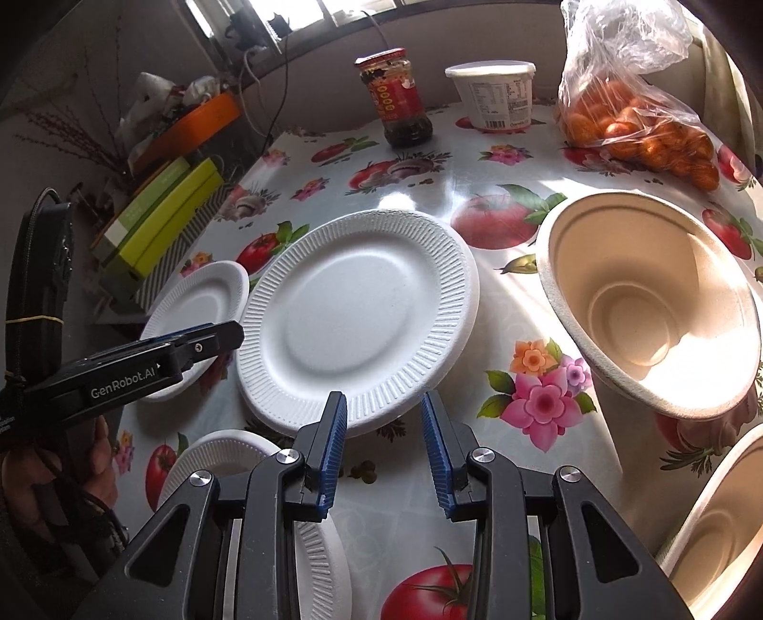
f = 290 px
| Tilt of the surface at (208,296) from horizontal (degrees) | 7 deg |
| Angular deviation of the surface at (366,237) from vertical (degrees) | 66 deg |
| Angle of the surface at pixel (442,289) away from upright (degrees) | 61 deg |
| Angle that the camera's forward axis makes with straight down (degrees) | 42 deg |
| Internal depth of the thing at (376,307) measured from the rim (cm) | 1.8 centimeters |
